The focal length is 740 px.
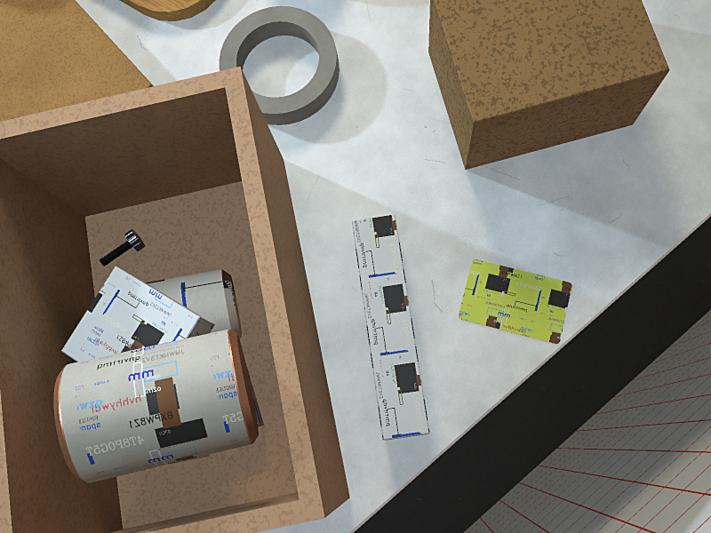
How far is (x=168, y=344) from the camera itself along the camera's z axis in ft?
1.501

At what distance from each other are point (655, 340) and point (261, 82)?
0.965 meters

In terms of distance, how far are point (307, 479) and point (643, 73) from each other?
1.261 feet

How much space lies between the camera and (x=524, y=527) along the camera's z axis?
37.10 inches

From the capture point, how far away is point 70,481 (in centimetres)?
52.9

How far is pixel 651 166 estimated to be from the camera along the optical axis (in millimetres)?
639

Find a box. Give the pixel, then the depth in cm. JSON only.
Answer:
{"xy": [390, 329], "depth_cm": 58.0}

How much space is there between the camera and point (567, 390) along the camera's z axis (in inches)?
52.62

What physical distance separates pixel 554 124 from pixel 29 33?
1.581 feet

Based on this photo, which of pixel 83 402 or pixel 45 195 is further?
pixel 45 195

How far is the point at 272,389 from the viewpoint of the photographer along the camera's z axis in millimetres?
617

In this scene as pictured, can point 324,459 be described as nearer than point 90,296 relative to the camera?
Yes

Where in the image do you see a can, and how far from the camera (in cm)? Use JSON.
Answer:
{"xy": [155, 406], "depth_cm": 42.7}

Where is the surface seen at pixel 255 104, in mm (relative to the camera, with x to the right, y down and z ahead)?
(-74, -120, 543)

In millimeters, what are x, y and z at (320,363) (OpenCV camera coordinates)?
(-28, 79, 594)

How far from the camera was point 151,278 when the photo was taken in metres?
0.649

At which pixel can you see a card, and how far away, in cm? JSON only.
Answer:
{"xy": [515, 301], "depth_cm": 62.0}

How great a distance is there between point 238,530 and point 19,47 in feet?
1.632

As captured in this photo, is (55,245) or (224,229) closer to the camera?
(55,245)

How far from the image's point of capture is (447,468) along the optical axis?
1321 millimetres
